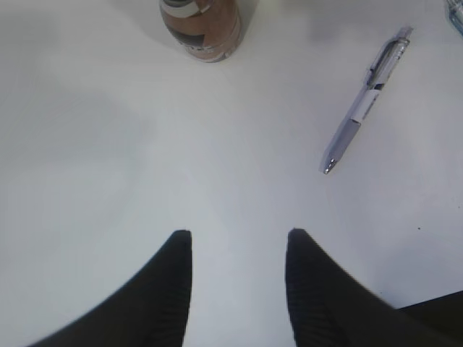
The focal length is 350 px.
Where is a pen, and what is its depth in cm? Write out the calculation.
Location: (388, 58)
Edge pixels: (324, 168), (406, 27)
Size in the image = √((406 − 324)² + (168 − 27)²) = 163 px
Physical size ≈ 14.7 cm
Depth = focal length × physical size ÷ size in the image = 350 × 14.7 ÷ 163 = 31.6 cm
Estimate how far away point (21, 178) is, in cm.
37.3
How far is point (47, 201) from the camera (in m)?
0.373
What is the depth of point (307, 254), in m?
0.099
